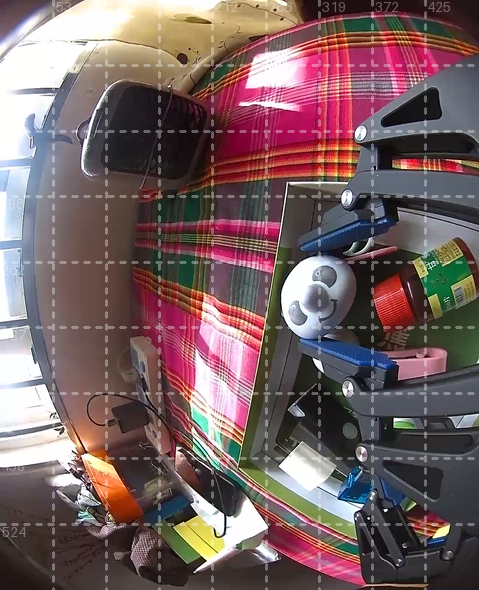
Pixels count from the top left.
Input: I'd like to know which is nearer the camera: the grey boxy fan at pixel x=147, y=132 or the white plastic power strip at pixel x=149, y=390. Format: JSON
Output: {"answer": "grey boxy fan"}
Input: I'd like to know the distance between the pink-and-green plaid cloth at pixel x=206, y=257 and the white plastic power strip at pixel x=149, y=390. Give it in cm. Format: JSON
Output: {"answer_cm": 25.4}
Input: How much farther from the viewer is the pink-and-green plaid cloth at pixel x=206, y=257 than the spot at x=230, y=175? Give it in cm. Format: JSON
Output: {"answer_cm": 3.4}
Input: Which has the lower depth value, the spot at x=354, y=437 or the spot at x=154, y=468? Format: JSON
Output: {"answer": "spot at x=354, y=437"}
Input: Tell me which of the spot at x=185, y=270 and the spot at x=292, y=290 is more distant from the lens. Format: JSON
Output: {"answer": "spot at x=185, y=270"}
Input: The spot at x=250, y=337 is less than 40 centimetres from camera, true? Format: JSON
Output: {"answer": true}
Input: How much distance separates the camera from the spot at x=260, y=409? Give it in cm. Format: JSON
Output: {"answer_cm": 16.0}
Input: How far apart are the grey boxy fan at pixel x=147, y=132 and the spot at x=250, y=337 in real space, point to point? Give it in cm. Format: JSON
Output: {"answer_cm": 22.0}
